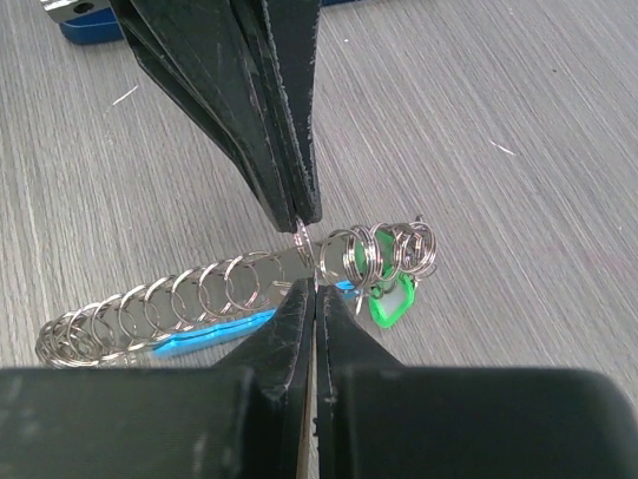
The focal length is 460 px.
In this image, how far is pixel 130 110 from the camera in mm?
326

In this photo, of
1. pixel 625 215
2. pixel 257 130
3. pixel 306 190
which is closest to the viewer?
pixel 257 130

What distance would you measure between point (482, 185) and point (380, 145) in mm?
85

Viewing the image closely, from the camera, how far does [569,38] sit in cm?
45.5

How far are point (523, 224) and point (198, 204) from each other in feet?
0.774

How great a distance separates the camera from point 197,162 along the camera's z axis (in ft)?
1.041

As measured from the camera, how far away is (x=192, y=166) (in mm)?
315

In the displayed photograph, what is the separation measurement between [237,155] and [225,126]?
0.108ft

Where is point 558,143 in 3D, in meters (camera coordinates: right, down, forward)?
(0.204, -0.082, 0.389)

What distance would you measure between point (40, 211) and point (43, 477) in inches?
11.72

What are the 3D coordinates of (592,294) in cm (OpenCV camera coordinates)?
(19.7, 3.9, 32.8)

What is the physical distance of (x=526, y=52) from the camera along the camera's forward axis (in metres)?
0.433

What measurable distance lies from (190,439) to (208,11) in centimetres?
9.0

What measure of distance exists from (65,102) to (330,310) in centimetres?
29.3

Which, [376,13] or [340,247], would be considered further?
[376,13]

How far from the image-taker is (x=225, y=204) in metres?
0.307

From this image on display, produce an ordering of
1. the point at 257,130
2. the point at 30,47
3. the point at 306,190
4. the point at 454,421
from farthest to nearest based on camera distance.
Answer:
1. the point at 30,47
2. the point at 306,190
3. the point at 257,130
4. the point at 454,421

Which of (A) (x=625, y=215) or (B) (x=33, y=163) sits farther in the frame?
(A) (x=625, y=215)

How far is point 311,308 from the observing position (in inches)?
4.88

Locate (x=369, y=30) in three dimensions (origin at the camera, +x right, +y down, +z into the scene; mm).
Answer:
(45, -185, 407)

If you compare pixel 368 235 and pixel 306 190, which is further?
pixel 368 235

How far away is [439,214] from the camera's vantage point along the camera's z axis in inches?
13.19

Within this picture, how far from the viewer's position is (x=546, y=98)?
1.347ft
